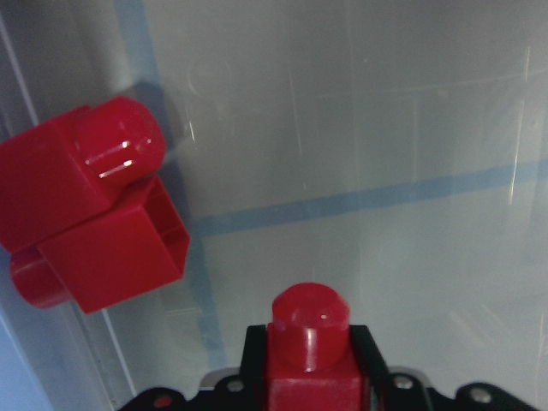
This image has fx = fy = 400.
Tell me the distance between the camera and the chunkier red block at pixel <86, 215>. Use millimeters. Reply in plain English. It's roughly 124 millimetres from the lens.
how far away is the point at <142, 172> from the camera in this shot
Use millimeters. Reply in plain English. Close to 130 millimetres.
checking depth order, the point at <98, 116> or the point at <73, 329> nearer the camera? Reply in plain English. The point at <98, 116> sits closer.
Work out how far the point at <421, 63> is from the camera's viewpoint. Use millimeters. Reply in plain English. The depth is 158 millimetres.
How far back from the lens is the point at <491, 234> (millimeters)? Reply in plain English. Close to 195 millimetres.
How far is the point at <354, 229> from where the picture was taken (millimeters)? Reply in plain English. It's 183 millimetres away.
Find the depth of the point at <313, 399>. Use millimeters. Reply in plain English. Close to 112 millimetres.
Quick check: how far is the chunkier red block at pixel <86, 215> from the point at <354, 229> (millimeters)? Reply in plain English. About 113 millimetres.
